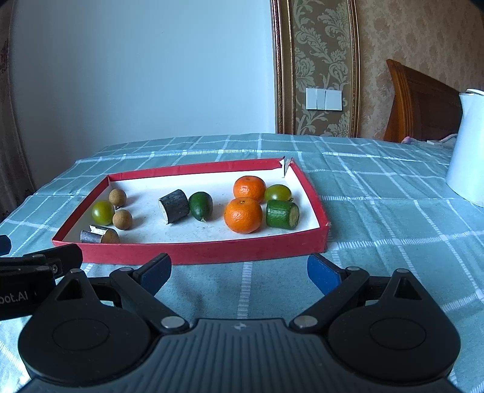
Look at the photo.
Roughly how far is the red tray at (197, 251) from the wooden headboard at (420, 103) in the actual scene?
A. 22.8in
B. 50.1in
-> B
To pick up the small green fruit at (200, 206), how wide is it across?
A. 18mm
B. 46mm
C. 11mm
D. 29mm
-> D
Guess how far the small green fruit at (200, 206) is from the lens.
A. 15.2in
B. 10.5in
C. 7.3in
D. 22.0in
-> B
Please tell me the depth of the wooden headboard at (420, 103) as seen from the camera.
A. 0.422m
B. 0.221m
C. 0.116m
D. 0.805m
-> D
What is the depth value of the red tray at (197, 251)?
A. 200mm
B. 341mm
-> A
